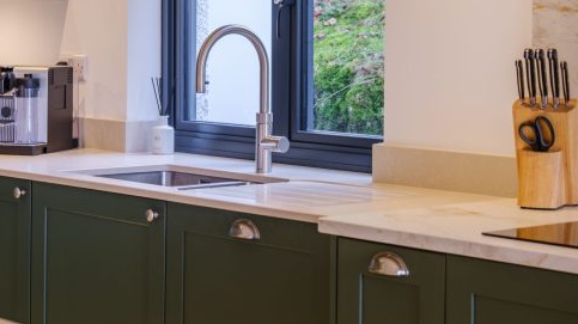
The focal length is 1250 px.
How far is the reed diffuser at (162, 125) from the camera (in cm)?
404.3
